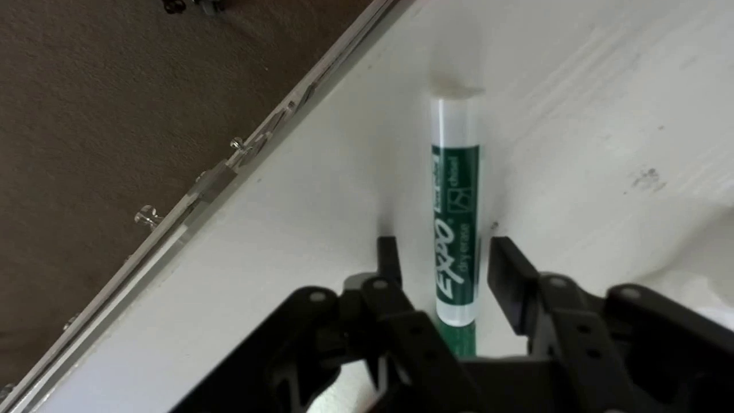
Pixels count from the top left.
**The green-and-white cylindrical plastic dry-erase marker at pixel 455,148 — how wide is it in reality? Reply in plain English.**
The green-and-white cylindrical plastic dry-erase marker at pixel 455,148 is roughly 1.6 cm across.

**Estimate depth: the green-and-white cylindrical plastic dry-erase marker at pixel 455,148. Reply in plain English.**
The green-and-white cylindrical plastic dry-erase marker at pixel 455,148 appears at a camera distance of 13.9 cm.

